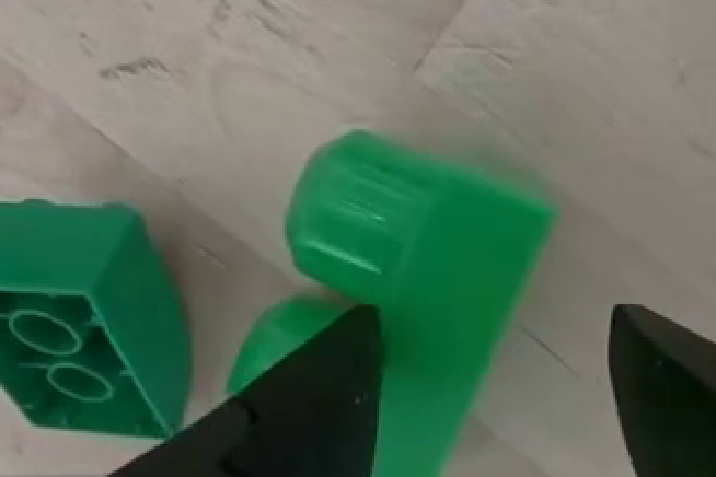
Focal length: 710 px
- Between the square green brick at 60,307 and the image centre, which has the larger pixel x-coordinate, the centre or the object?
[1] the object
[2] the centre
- 2
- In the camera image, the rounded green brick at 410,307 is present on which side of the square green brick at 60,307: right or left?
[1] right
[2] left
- 1
